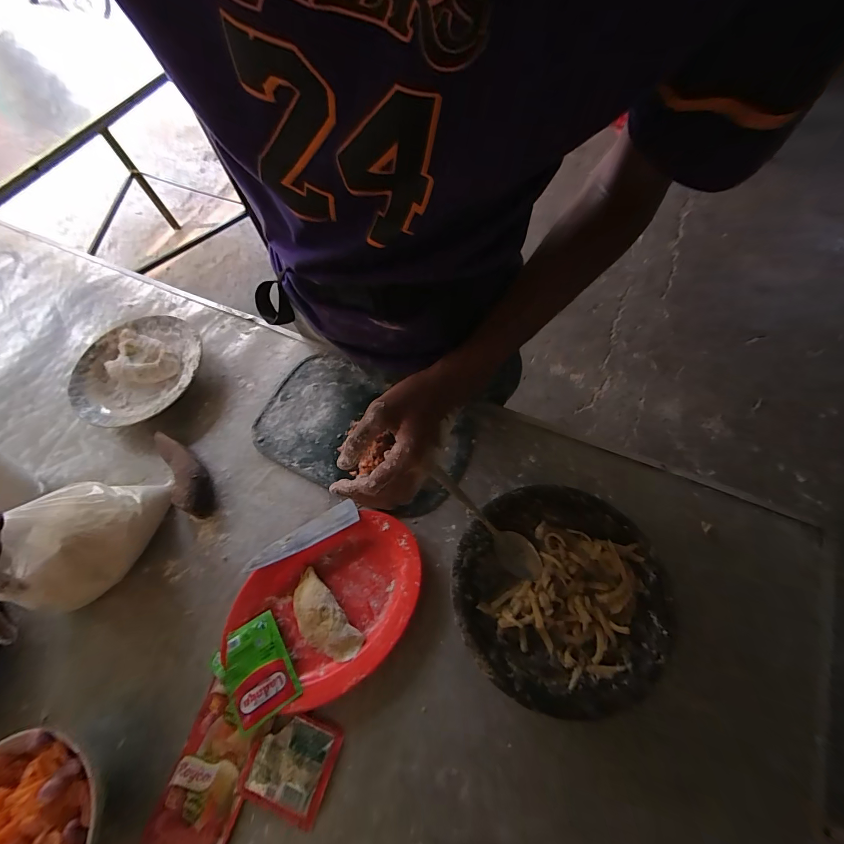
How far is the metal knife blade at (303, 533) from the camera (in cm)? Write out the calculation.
Edge pixels: (246, 572), (356, 506)
True size ≈ 15.3 cm
Apparent size = √((356 - 246)² + (572 - 506)²) = 128 px
Focal length ≈ 370 px
Depth = focal length × true size / apparent size = 370 × 15.3 / 128 = 44.2 cm
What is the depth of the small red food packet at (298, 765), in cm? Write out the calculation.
Edge pixels: (311, 715), (274, 812)
True size ≈ 10.0 cm
Apparent size = √((311 - 274)² + (812 - 715)²) = 104 px
Depth = focal length × true size / apparent size = 370 × 10.0 / 104 = 35.6 cm
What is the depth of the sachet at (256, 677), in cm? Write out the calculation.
Edge pixels: (236, 629), (276, 715)
True size ≈ 9.9 cm
Apparent size = √((276 - 236)² + (715 - 629)²) = 95 px
Depth = focal length × true size / apparent size = 370 × 9.9 / 95 = 38.6 cm
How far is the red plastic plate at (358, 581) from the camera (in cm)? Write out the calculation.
Edge pixels: (226, 637), (386, 513)
True size ≈ 22.4 cm
Apparent size = √((386 - 226)² + (637 - 513)²) = 202 px
Depth = focal length × true size / apparent size = 370 × 22.4 / 202 = 41.0 cm
